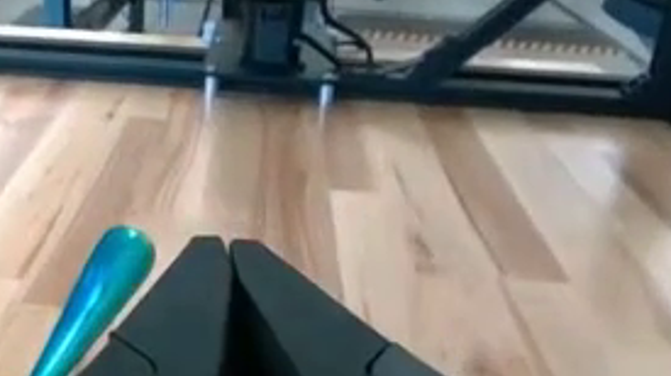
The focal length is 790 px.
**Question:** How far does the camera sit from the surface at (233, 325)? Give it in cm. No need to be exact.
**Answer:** It's about 9 cm away.

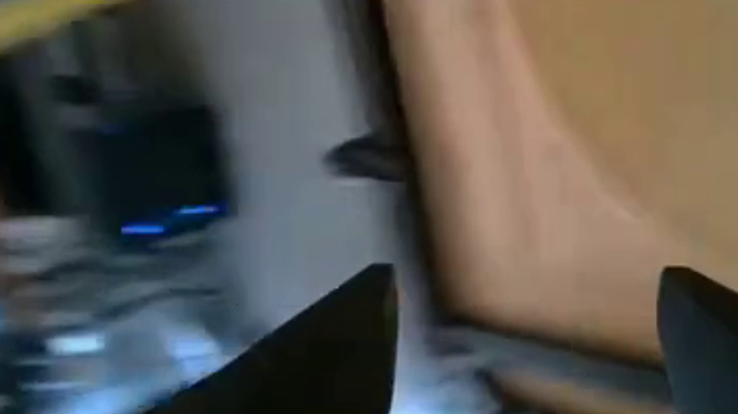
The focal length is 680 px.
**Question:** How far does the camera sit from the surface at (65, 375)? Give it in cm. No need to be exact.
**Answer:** It's about 359 cm away.

